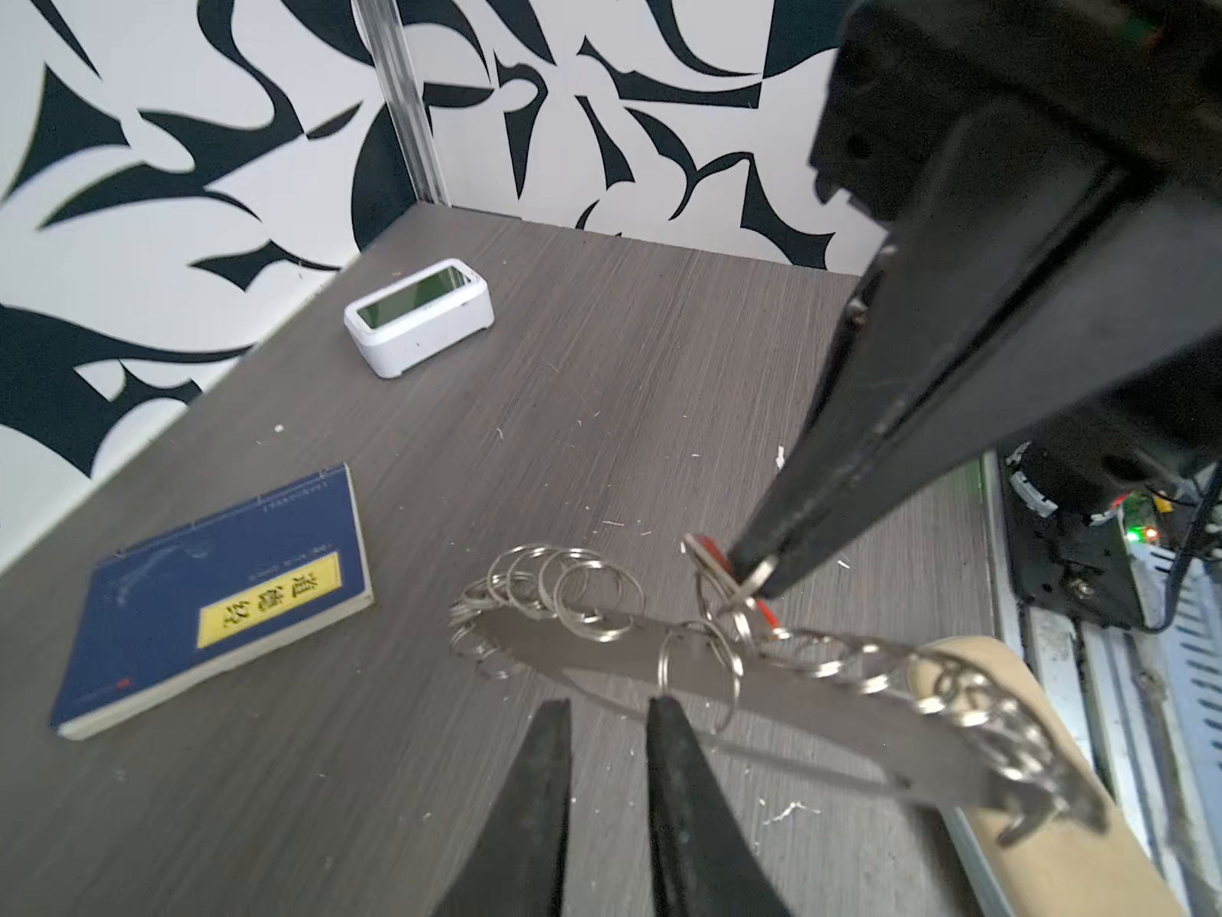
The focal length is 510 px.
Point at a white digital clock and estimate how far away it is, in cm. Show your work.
Pixel: (427, 310)
Endpoints: (358, 348), (483, 280)
Span in the image = √((483 - 358)² + (348 - 280)²) = 142 px
Real span ≈ 13.6 cm
Distance = focal length × real span / span in the image = 510 × 13.6 / 142 = 48.8 cm
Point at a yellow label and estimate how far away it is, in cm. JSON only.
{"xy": [289, 590], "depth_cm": 36.2}
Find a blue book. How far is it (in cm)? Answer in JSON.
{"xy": [244, 581], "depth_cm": 36.9}
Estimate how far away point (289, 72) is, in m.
0.561
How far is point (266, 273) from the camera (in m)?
0.583
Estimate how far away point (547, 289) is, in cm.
59.6
